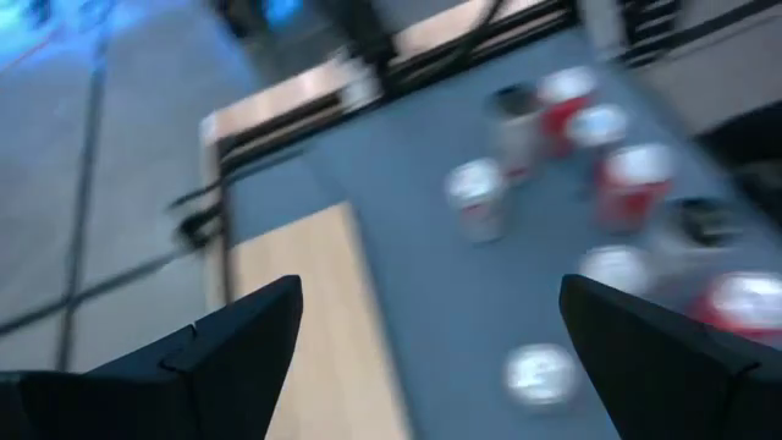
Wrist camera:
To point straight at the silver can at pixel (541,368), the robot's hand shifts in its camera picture down.
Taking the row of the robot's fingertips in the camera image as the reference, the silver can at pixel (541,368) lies below it.
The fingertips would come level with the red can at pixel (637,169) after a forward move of 13.7 in.
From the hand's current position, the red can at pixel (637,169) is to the right.
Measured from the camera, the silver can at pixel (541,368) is 14.7 in away.
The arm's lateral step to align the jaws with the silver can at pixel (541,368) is 5.1 in right.
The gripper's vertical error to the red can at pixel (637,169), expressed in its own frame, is 1.5 in down.
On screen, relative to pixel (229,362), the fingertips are higher.
